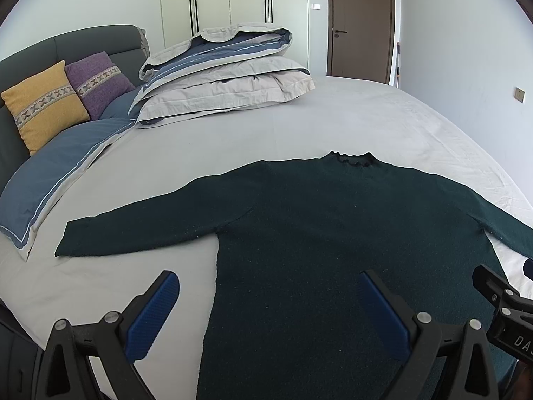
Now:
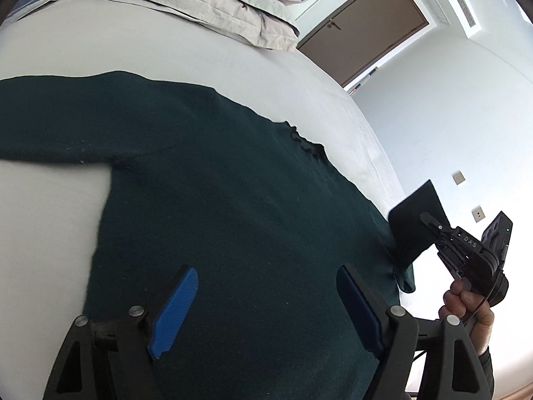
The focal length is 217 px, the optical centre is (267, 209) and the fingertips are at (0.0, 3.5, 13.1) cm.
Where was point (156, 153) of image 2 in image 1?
[240, 217]
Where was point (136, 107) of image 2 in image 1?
[218, 196]
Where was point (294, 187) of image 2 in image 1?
[348, 199]
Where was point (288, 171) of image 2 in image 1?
[341, 189]
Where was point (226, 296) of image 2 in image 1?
[304, 286]
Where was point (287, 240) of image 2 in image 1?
[349, 238]
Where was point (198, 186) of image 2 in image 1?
[273, 226]
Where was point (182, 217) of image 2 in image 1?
[266, 247]
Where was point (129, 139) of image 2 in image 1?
[221, 216]
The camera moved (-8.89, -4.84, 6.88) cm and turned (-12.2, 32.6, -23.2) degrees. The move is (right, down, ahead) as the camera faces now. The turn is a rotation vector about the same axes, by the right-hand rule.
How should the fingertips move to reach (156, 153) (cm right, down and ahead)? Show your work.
Match in image 1: (240, 217)
Lens distortion: too large to triangulate
Depth ≈ 17.6 cm
Right of the camera ≈ -10.1 cm
Down from the camera ≈ -5.1 cm
From the fingertips = (right, down, depth) - fingertips = (-10.1, -5.1, 17.6) - (0.0, 3.5, 13.1) = (-10.1, -8.6, 4.5) cm
Between the fingers? no
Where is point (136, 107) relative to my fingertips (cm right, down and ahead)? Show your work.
Match in image 1: (218, 196)
Lens distortion: too large to triangulate
Depth ≈ 18.3 cm
Right of the camera ≈ -14.0 cm
Down from the camera ≈ -11.0 cm
From the fingertips = (right, down, depth) - fingertips = (-14.0, -11.0, 18.3) - (0.0, 3.5, 13.1) = (-14.0, -14.5, 5.2) cm
Between the fingers? no
